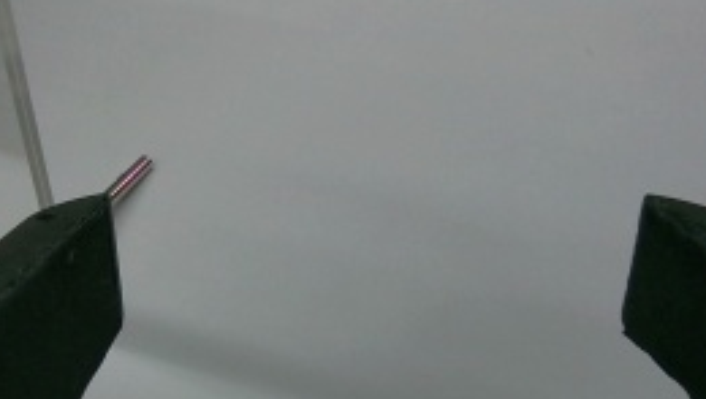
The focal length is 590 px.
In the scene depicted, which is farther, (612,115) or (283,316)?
(612,115)

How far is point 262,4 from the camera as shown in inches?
11.65

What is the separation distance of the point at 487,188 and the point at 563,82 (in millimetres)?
79

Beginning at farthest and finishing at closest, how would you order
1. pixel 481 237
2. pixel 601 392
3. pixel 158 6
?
pixel 158 6, pixel 481 237, pixel 601 392

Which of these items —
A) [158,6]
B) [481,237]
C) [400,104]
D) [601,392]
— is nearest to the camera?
[601,392]

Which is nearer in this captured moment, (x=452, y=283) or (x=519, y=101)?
(x=452, y=283)

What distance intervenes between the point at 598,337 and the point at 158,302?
137 mm

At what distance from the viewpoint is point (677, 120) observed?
0.256 metres

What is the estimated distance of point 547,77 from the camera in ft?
0.887

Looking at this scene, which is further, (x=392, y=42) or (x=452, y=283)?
(x=392, y=42)

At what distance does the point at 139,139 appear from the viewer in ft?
0.754

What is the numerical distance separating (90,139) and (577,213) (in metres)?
0.188

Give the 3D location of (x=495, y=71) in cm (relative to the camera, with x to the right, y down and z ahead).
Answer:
(6.4, -5.8, 27.0)

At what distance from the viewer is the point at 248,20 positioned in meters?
0.286

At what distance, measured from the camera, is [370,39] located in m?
0.281

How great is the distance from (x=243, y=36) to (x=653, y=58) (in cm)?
19.5

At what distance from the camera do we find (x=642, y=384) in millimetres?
179

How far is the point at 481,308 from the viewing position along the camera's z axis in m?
0.191

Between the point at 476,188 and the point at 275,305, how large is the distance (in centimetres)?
8.8

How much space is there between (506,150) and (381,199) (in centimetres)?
5.8

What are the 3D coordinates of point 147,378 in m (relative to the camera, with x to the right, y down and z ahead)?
(-0.059, 0.052, 0.168)

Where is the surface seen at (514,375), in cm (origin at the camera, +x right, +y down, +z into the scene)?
(4.7, 5.2, 17.8)

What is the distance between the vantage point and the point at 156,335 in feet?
0.582
